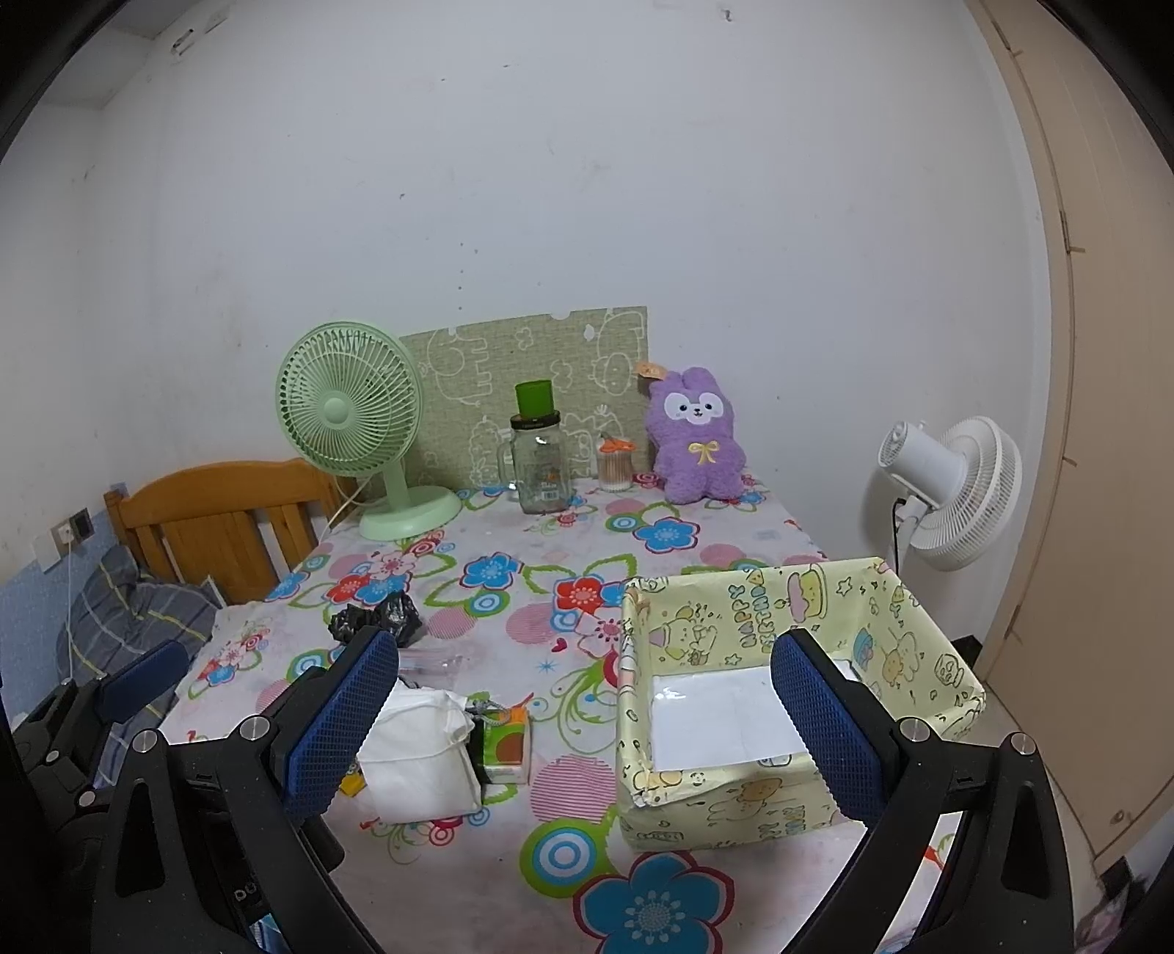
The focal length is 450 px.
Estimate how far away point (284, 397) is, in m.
0.509
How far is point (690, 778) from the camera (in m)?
0.158
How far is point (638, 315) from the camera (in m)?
0.687
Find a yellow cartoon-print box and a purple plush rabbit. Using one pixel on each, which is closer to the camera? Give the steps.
Yellow cartoon-print box: at (703, 621), depth ≈ 30.1 cm
Purple plush rabbit: at (690, 419), depth ≈ 64.2 cm
Compare the depths: 30.1 < 64.2
Closer to the camera: yellow cartoon-print box
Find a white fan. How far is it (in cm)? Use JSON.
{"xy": [963, 478], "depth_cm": 56.6}
